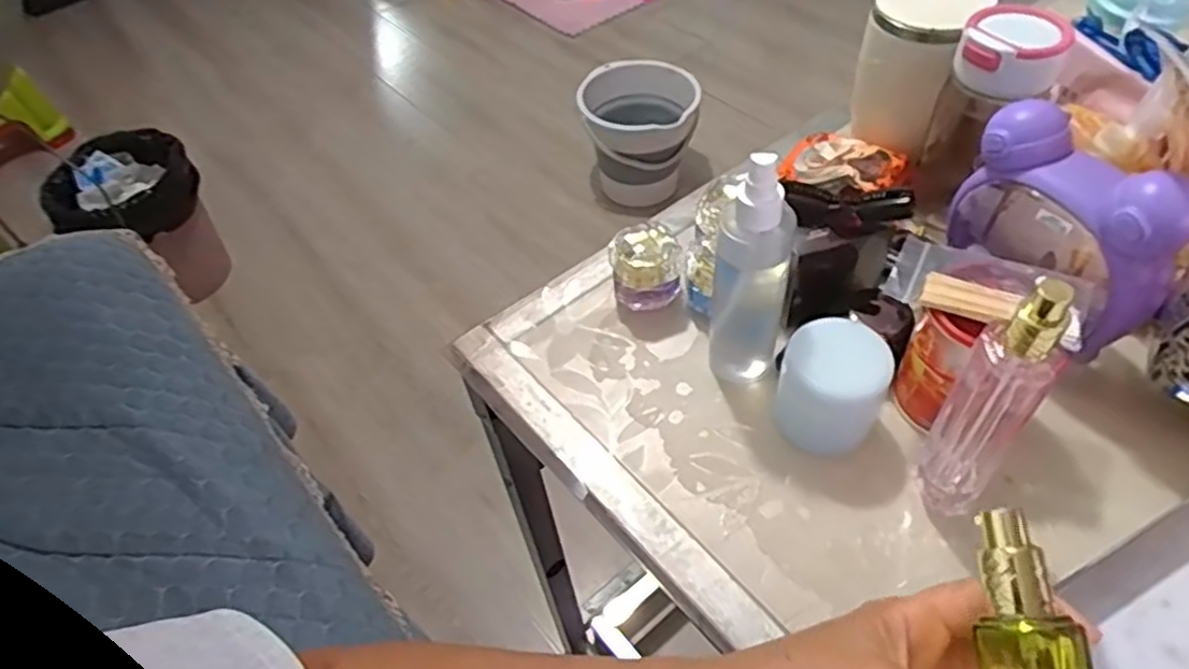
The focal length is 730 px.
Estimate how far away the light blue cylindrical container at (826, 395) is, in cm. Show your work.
Edge pixels: (834, 317), (834, 455)
Actual size ≈ 8.7 cm
Size in the image = 455 - 317 = 138 px
Depth = focal length · actual size / size in the image = 730 · 8.7 / 138 = 46.0 cm
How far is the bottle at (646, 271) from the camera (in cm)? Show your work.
Edge pixels: (648, 220), (647, 311)
Actual size ≈ 7.0 cm
Size in the image = √((648 - 647)² + (311 - 220)²) = 91 px
Depth = focal length · actual size / size in the image = 730 · 7.0 / 91 = 56.2 cm
